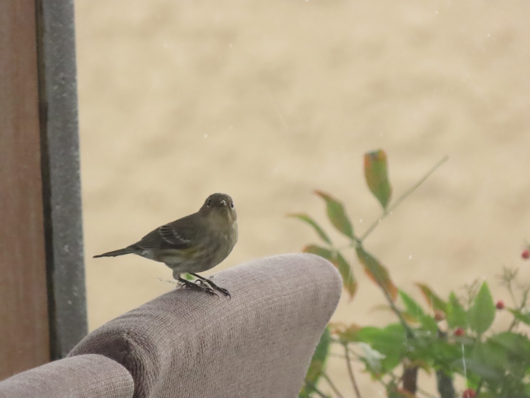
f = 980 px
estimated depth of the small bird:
64 centimetres
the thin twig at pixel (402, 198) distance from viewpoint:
92 centimetres
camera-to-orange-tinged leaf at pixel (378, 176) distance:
89 centimetres
